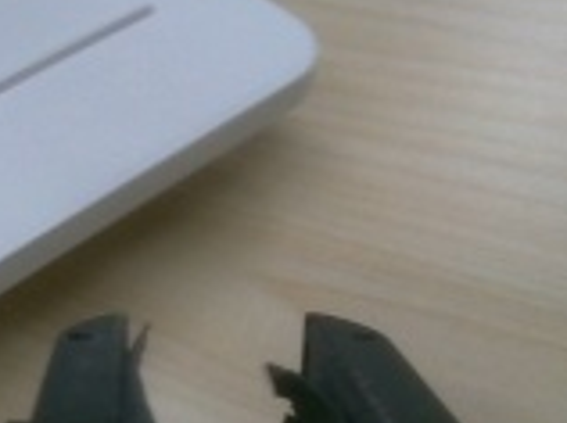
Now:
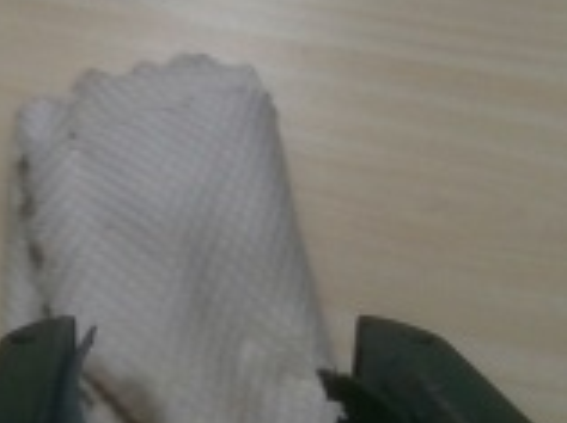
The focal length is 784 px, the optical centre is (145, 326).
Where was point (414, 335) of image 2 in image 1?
on the gripper
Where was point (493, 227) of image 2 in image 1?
out of view
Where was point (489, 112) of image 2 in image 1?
out of view
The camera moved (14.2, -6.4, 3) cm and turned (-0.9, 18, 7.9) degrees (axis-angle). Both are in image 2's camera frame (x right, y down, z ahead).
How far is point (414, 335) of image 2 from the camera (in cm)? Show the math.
In image 1: it moves with the camera, so can't triangulate
Depth ≈ 9.1 cm
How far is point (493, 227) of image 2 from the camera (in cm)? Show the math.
In image 1: out of view, so can't triangulate
Depth ≈ 19.5 cm
